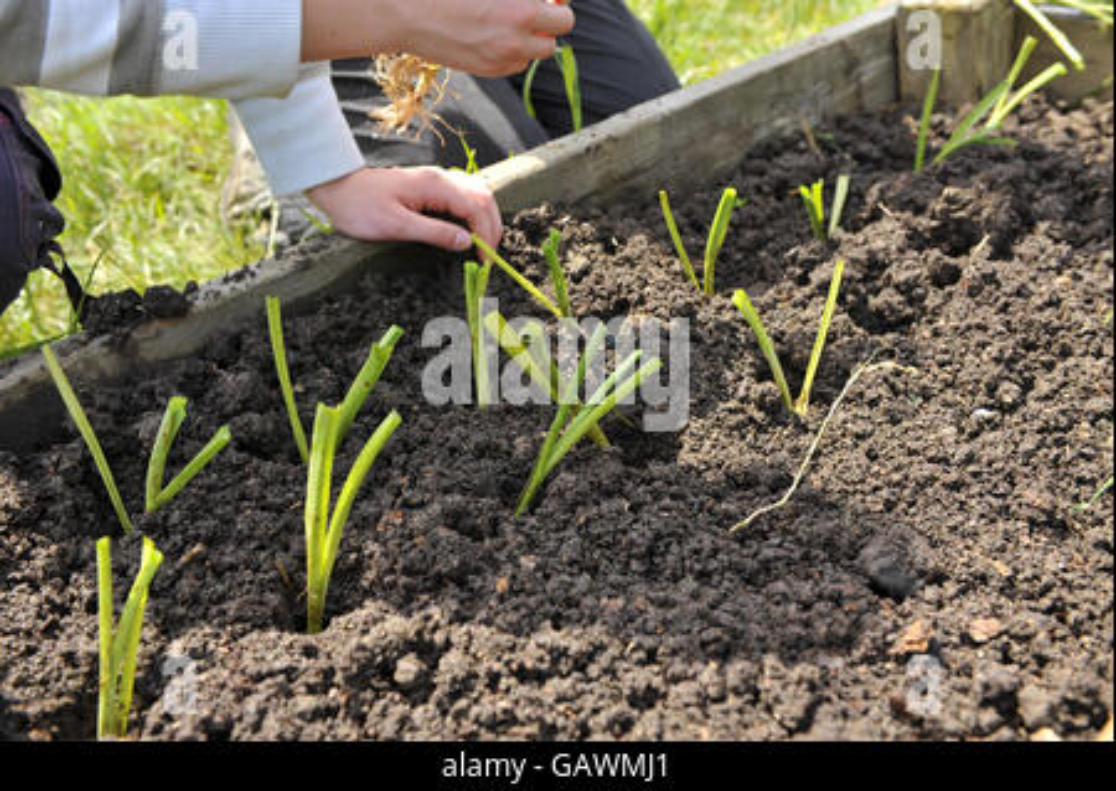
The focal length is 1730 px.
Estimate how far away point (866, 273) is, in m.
1.14
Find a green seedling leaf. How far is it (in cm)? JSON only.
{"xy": [323, 477], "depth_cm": 86.6}
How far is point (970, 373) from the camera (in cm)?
104.9
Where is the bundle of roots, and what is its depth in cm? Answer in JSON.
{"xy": [407, 92], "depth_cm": 114.8}
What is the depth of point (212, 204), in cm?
148.7
